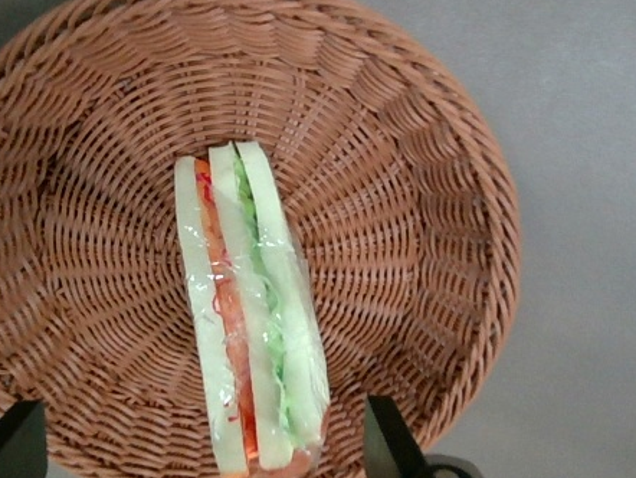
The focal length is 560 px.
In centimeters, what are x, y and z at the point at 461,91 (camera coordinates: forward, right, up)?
(24.7, 6.3, 6.5)

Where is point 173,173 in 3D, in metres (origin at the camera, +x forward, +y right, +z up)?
(0.292, -0.077, 0.035)

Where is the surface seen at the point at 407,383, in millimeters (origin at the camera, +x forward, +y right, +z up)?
(326, 51, -82)

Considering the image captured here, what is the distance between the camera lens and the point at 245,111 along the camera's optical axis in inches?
11.23

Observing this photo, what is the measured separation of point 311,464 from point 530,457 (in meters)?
0.223

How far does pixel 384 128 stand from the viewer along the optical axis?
0.294m

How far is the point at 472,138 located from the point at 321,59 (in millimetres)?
80

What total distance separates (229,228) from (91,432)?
0.528 feet

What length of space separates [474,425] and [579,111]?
213 mm

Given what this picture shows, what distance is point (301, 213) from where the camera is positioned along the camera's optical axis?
0.303 meters

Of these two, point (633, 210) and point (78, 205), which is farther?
point (633, 210)

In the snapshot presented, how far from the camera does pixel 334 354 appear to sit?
33.7 cm

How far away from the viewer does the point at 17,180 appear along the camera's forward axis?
27.9 centimetres

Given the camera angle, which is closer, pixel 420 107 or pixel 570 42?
pixel 420 107

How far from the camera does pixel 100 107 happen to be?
0.280 m

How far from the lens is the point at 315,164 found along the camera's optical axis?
0.296 m

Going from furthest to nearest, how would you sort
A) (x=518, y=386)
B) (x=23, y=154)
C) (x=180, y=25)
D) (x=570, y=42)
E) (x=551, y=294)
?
(x=518, y=386) > (x=551, y=294) > (x=570, y=42) > (x=23, y=154) > (x=180, y=25)

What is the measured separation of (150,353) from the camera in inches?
13.18

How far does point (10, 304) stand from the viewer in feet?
0.981

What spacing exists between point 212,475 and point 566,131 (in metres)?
0.283

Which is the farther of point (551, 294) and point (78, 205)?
point (551, 294)

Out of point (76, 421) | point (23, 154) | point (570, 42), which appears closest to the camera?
point (23, 154)

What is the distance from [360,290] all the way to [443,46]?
140 mm
